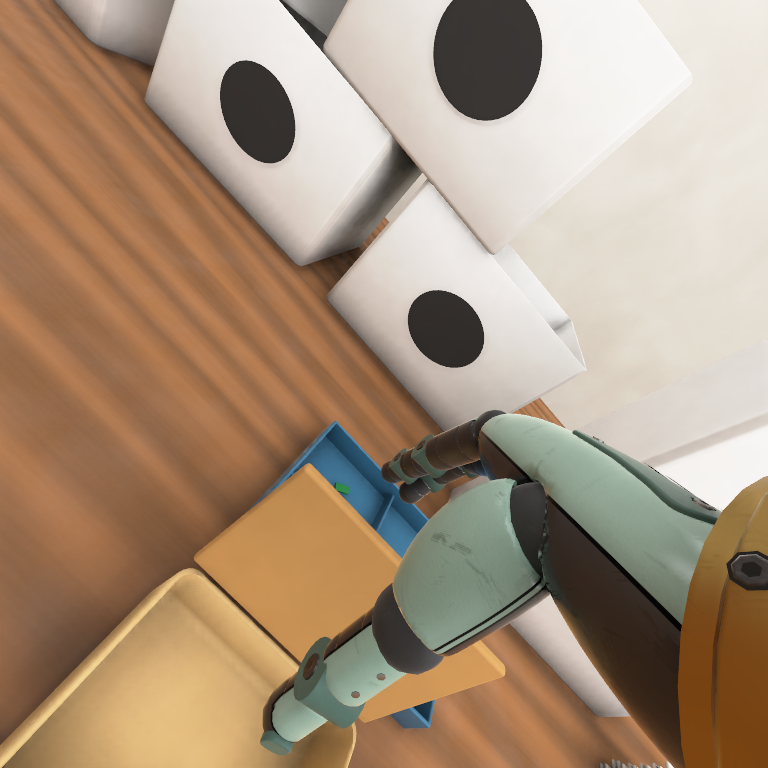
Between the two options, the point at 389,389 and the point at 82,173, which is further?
the point at 389,389

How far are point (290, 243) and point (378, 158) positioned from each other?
165mm

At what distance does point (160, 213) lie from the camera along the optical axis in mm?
393

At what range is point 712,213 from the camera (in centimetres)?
138.3

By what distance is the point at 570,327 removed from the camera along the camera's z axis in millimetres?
603

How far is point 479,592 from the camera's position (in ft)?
0.23

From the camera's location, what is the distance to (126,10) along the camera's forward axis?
47.1 cm

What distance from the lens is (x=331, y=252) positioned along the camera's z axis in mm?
585

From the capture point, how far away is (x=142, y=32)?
503mm

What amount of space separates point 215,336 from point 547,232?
5.439ft

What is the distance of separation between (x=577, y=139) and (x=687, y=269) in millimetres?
1578

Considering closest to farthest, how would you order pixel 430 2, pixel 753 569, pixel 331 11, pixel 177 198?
pixel 753 569 < pixel 430 2 < pixel 177 198 < pixel 331 11

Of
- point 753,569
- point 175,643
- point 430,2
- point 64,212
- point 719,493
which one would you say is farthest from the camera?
point 430,2

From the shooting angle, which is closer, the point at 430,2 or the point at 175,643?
the point at 175,643

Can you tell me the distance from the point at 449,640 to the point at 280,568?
0.13 metres

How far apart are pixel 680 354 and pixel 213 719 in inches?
80.42

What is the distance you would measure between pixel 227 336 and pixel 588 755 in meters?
0.59

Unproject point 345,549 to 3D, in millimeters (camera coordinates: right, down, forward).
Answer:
(-18, 77, 167)

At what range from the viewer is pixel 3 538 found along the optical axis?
0.614 feet

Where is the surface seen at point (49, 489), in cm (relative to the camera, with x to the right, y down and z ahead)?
(-19.6, 6.2, 21.0)

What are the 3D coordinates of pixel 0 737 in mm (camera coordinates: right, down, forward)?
(-167, 154, 156)

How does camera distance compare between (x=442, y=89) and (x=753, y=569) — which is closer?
(x=753, y=569)

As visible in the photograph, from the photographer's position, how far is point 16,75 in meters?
0.36
